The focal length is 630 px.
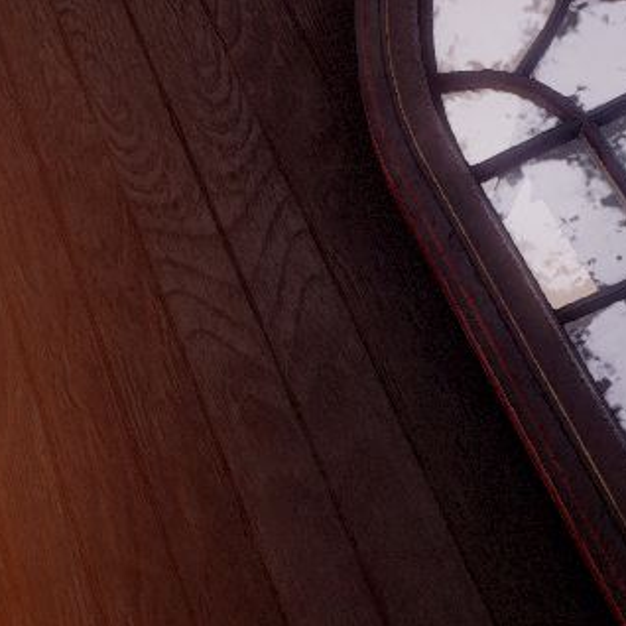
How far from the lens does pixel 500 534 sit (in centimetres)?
133

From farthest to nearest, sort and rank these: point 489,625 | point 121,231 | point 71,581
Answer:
1. point 121,231
2. point 71,581
3. point 489,625

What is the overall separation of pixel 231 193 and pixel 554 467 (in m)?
0.95

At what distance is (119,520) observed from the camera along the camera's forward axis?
142cm

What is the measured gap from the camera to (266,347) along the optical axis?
148cm

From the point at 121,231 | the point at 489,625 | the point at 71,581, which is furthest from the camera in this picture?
the point at 121,231

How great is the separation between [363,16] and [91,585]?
1.49 metres

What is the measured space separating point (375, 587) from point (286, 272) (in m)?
0.72

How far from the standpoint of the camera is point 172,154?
1.64 metres

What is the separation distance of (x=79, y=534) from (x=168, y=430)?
0.33 m

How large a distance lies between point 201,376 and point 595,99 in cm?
548

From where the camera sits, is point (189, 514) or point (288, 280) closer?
point (189, 514)

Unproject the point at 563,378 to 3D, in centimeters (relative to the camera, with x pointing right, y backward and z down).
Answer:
(48, -132, 13)

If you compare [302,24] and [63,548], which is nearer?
[63,548]

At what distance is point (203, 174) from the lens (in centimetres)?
161

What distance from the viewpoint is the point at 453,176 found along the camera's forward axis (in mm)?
1457

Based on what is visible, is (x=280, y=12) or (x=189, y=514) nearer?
(x=189, y=514)

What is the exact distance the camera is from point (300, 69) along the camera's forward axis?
1.64 meters

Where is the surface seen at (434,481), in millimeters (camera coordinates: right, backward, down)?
(244, -1366, 357)

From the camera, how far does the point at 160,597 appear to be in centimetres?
137

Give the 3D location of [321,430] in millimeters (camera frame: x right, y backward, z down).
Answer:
(11, -1419, 264)

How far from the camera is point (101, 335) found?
5.05 ft

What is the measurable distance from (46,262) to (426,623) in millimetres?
1250
